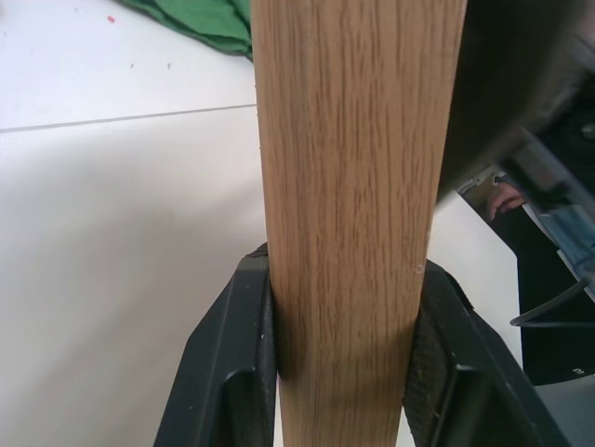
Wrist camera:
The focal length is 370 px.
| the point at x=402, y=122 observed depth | 6.2 cm. |
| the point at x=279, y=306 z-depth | 7.5 cm. |
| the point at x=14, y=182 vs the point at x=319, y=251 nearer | The point at x=319, y=251. |
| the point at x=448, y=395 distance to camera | 6.1 cm. |
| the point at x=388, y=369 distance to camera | 7.6 cm. |
